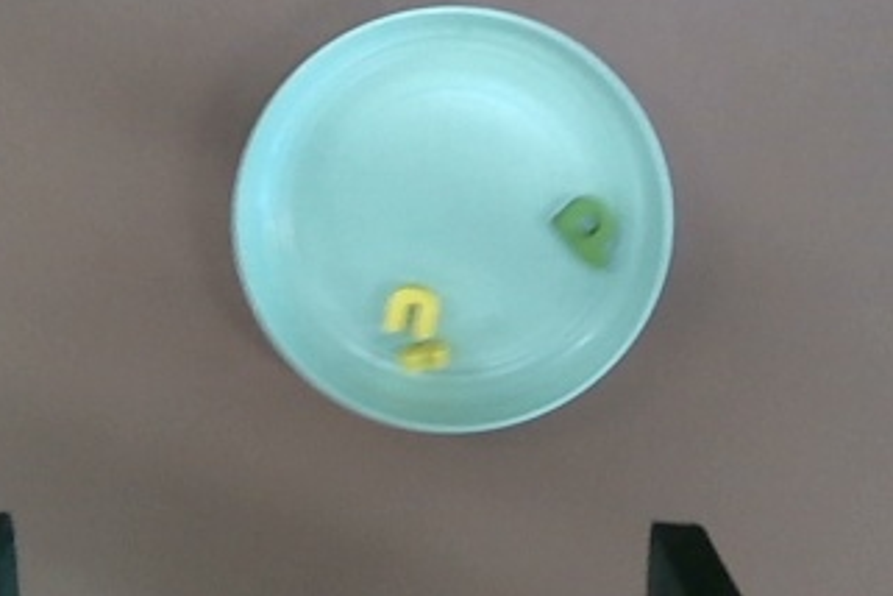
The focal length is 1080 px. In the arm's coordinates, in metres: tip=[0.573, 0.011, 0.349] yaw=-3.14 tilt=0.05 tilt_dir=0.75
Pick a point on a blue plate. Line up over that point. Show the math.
Blue plate: at (421, 154)
Spot straight below the gripper: (409, 175)
Error right in the picture ≈ 0.006 m
Error up in the picture ≈ 0.010 m
Picture right, in the arm's axes = (cos(yaw), sin(yaw)) = (cos(-3.14), sin(-3.14)) = (-1.000, -0.002)
Picture up, in the arm's axes = (-sin(yaw), cos(yaw)) = (0.002, -1.000)
Move = error right * picture right + error up * picture up = 0.006 * (-1.000, -0.002) + 0.010 * (0.002, -1.000) = (-0.006, -0.010) m
Goal = tip + move = (0.573, 0.011) + (-0.006, -0.010) = (0.567, 0.001) m
Distance to move = sqrt((-0.006)^2 + (-0.010)^2) = 0.012 m
Lined up to begin with (within 0.02 m)? 0.012 < 0.02, so yes
